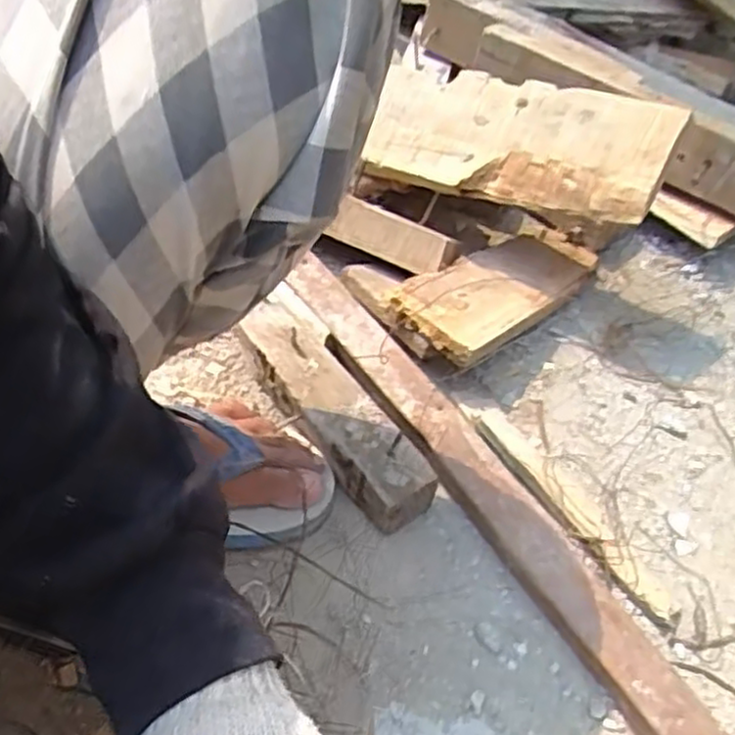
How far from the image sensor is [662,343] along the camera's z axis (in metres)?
0.631

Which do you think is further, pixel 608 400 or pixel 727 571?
pixel 608 400

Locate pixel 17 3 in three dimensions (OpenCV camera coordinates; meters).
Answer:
(-0.129, -0.133, 0.292)

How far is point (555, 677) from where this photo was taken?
0.459m

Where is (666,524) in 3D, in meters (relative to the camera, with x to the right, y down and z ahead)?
(0.215, 0.114, 0.530)

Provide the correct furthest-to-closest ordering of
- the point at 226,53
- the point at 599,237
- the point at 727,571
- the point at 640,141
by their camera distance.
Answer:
the point at 599,237, the point at 640,141, the point at 727,571, the point at 226,53

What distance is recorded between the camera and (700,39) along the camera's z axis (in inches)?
29.17

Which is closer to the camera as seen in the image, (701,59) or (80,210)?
(80,210)

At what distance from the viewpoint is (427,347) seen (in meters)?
0.586

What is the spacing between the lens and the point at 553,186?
59.3 centimetres

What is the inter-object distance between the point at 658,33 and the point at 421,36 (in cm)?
23.2

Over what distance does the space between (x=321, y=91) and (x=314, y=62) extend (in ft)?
0.035

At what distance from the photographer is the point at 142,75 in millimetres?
279

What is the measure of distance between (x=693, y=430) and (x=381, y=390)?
247 millimetres

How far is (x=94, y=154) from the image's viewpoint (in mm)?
284

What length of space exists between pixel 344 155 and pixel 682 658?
0.382 meters

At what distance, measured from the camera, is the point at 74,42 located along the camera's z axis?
0.285 metres

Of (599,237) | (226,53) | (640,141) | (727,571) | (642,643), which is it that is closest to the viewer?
(226,53)

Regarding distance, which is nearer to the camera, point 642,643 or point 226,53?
point 226,53

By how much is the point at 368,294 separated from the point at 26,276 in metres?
0.389

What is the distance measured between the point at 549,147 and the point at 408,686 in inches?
15.95

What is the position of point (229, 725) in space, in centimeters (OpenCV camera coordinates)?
(-4.1, 10.8, 21.5)

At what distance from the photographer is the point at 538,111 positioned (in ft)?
2.001
